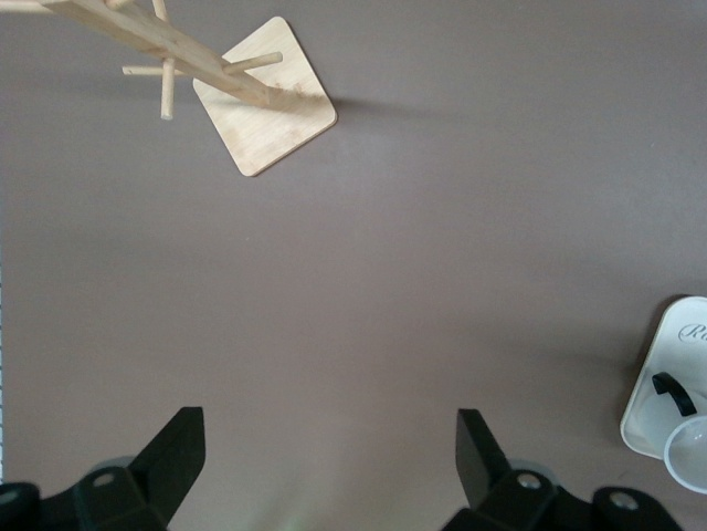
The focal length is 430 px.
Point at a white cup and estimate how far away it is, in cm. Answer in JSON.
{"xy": [688, 461], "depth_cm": 52.0}
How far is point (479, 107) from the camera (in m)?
0.548
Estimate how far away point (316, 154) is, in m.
0.598
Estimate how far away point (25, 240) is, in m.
0.715
